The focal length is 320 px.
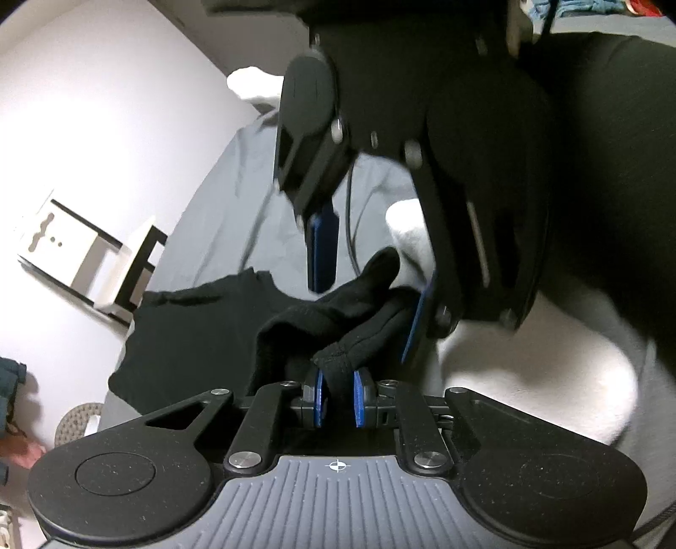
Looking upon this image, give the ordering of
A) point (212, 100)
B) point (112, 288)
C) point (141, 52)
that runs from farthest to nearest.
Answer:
point (212, 100)
point (141, 52)
point (112, 288)

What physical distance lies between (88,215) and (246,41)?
1.71 meters

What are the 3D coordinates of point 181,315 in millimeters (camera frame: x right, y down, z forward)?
(-212, 31, 406)

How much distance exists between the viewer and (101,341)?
1.28 metres

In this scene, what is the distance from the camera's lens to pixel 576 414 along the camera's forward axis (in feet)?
0.42

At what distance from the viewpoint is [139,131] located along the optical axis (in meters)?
1.49

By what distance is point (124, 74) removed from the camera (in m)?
1.34

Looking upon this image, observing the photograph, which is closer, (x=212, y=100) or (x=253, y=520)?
(x=253, y=520)

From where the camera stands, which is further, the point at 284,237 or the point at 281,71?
the point at 281,71

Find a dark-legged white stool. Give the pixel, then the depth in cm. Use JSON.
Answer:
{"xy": [84, 249], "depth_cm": 117.0}

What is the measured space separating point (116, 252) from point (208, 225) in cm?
123.8

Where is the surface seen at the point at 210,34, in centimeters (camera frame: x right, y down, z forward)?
(-97.6, -203.9, 173.1)

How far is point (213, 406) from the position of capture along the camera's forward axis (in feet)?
0.27

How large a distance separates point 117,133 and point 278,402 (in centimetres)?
204.2

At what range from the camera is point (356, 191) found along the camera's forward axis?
34.8cm

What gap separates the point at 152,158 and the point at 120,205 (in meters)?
0.38

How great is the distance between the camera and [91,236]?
47.43 inches

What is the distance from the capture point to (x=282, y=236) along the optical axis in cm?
37.8
